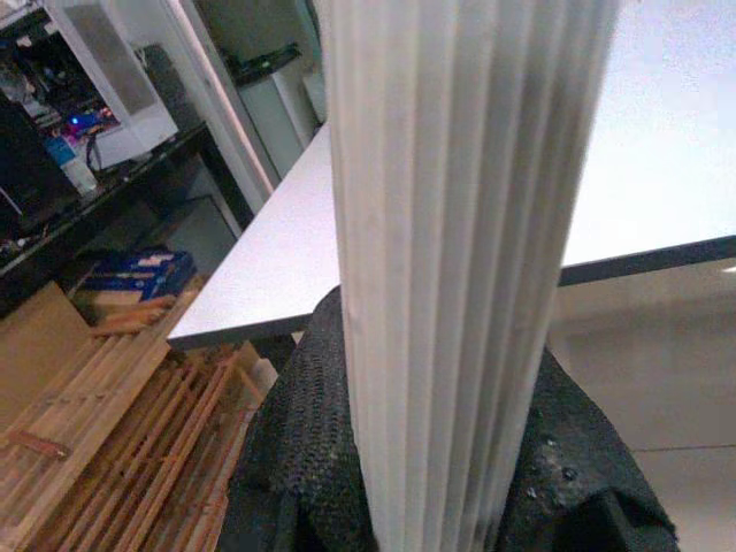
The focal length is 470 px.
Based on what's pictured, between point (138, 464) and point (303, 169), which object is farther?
point (138, 464)

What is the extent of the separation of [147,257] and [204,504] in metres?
0.688

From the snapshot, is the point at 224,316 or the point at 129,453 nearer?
the point at 224,316

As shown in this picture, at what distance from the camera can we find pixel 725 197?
1.048ft

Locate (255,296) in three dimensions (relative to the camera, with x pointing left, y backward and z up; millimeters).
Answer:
(111, -456, -21)

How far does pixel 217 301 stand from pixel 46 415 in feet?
2.280

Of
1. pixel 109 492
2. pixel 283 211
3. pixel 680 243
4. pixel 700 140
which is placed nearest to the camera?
pixel 680 243

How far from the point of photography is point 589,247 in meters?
0.325

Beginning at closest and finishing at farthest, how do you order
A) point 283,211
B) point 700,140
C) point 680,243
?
point 680,243 < point 700,140 < point 283,211

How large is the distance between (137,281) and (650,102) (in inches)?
48.32

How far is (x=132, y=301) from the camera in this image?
1.201 m

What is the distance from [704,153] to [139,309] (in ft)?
3.608

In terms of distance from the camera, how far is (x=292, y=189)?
68.0 cm

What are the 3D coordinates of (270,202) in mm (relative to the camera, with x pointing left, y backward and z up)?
(140, -666, 103)

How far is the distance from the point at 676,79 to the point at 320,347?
59.1 cm

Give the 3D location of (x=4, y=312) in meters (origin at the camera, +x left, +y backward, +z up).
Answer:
(0.772, -0.978, -0.079)

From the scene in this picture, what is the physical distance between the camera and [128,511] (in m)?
0.927

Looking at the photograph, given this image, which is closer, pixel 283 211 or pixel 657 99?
pixel 657 99

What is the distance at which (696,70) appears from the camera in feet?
1.635

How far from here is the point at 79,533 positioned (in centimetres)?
89.0

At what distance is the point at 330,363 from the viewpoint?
6.6 centimetres

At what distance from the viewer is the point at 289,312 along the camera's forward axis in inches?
16.03

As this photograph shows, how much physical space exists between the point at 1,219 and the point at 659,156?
4.046 ft
